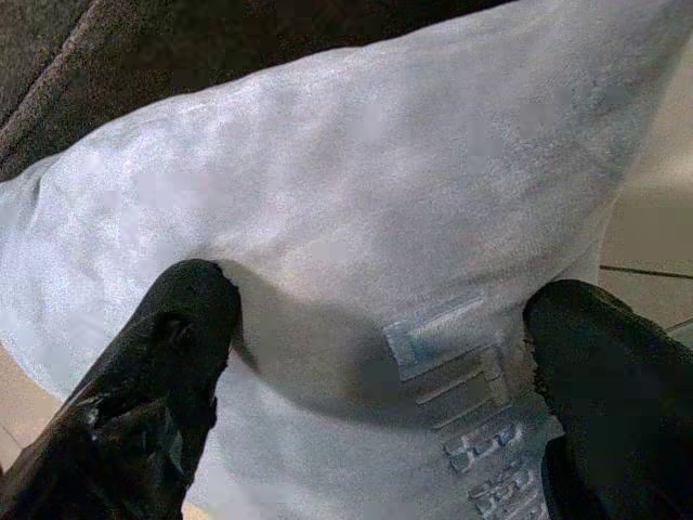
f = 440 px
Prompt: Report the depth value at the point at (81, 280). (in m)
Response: The camera is 0.114 metres from the point at (81, 280).

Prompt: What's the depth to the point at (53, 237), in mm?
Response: The depth is 116 millimetres.

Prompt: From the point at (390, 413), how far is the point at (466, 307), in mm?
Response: Roughly 32 millimetres.

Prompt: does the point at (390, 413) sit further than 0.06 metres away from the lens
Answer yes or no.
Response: yes

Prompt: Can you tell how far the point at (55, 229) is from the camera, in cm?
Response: 11.5 centimetres, roughly.

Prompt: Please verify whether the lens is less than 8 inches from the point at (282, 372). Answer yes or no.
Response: yes

